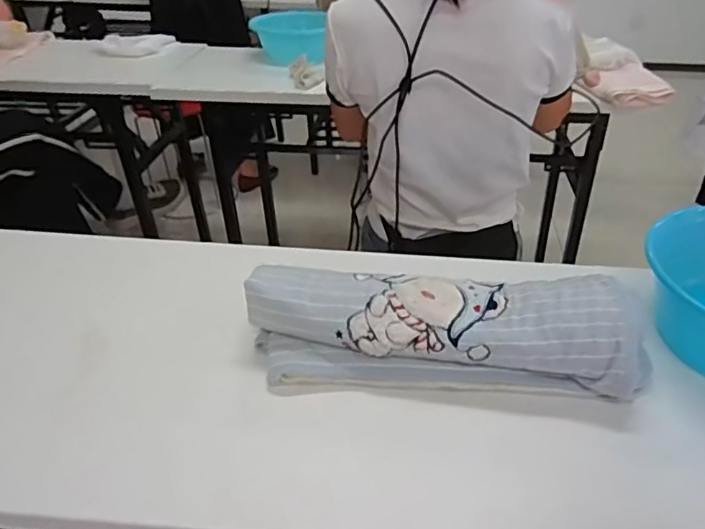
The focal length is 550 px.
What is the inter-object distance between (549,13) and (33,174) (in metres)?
1.245

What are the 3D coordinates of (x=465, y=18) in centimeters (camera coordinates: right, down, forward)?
(16.2, -35.1, 77.4)

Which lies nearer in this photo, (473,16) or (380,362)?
(380,362)

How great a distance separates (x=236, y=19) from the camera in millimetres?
2162

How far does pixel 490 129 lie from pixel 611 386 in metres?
0.485

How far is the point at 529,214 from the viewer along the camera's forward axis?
1.850m

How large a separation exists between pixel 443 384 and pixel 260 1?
7.112 feet

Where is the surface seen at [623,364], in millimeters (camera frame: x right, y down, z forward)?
(245, 91, 472)

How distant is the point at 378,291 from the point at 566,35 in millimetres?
573

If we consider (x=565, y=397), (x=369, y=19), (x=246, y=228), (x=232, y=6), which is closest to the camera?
(x=565, y=397)

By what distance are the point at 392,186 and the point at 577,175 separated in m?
0.722

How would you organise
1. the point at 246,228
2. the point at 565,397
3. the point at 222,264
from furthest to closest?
the point at 246,228 > the point at 222,264 > the point at 565,397

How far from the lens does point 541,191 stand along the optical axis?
70.13 inches

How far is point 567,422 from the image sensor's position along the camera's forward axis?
529 mm

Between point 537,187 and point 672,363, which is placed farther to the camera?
point 537,187

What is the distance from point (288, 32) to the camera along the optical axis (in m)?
1.485

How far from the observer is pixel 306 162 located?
8.675ft

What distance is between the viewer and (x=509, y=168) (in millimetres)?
905

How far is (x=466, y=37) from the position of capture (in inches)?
30.85

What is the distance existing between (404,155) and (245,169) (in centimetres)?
167.2

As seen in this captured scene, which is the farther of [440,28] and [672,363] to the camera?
[440,28]

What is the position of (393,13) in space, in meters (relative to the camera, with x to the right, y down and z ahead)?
(0.060, -0.362, 0.794)

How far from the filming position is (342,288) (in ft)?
1.836
